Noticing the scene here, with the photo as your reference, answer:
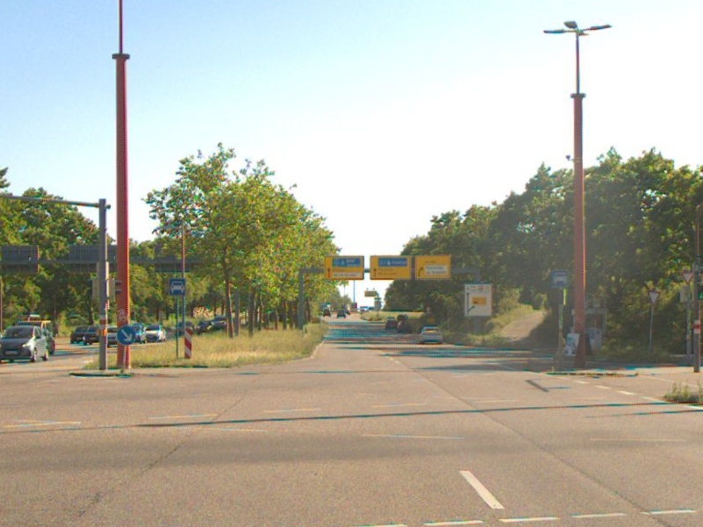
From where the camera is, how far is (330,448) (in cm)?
1775

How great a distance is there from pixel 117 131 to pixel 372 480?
116ft

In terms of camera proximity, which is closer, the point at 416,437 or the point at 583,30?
the point at 416,437

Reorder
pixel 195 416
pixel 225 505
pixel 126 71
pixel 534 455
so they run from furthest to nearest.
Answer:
1. pixel 126 71
2. pixel 195 416
3. pixel 534 455
4. pixel 225 505

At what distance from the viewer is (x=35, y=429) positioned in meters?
20.7

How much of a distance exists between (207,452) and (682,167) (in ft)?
197

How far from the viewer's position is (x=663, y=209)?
2872 inches

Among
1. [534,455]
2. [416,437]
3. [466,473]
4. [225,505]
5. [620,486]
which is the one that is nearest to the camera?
[225,505]

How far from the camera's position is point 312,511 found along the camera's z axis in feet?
39.1

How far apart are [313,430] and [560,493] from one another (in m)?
7.70

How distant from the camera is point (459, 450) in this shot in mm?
17729

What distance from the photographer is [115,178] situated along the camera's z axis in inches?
1891

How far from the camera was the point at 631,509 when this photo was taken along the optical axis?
12.2 m

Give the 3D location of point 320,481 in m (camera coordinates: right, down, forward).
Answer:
(-0.31, 2.08, 14.11)

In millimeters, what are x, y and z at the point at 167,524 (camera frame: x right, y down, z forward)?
(-1473, 1990, 11224)

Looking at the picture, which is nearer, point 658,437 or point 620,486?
point 620,486

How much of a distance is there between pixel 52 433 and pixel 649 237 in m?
59.3

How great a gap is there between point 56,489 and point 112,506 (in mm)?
1284

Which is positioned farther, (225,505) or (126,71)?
(126,71)

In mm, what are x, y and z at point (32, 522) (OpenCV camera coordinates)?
(-2569, 1986, 11339)

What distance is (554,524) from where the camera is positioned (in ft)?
37.4

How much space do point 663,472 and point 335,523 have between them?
537 centimetres

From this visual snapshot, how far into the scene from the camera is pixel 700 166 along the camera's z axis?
72.5m
